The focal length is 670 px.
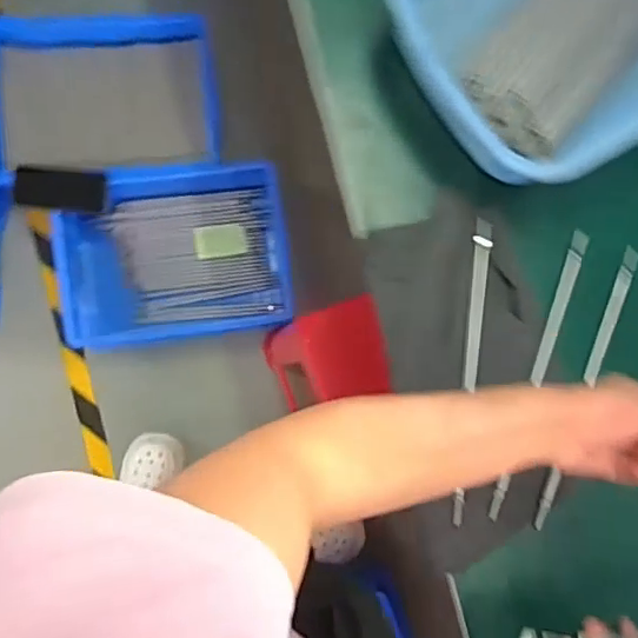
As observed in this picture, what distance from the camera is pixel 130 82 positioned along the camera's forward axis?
49.51 inches

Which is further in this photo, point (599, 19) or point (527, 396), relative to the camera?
point (599, 19)

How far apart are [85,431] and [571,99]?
99.6cm

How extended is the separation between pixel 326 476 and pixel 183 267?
1.050 metres

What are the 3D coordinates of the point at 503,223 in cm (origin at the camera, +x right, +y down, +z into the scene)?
(17.1, -8.8, 61.7)

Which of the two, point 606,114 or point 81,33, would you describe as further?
point 81,33

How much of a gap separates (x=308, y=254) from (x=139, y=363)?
1.360 ft

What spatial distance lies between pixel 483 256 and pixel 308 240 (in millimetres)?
836

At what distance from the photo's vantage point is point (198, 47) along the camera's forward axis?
1.260 m

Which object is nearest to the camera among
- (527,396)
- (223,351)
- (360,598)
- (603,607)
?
(527,396)

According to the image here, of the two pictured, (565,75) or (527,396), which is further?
(565,75)

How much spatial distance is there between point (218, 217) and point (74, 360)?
1.255ft

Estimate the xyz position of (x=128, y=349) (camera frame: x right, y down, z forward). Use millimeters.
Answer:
(-351, 58, 1268)

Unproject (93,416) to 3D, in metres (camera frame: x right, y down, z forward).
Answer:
(-0.424, 0.186, 1.287)

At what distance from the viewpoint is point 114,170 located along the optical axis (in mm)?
1255

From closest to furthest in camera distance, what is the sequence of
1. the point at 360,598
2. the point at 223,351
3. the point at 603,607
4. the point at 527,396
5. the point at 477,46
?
the point at 527,396
the point at 360,598
the point at 603,607
the point at 477,46
the point at 223,351

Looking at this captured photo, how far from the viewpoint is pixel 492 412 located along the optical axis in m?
0.388

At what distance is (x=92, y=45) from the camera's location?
4.058 feet

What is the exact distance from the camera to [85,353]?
129.2 centimetres

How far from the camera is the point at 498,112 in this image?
605mm

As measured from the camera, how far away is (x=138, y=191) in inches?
48.92

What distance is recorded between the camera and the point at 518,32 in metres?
0.645

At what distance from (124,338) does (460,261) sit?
825 millimetres
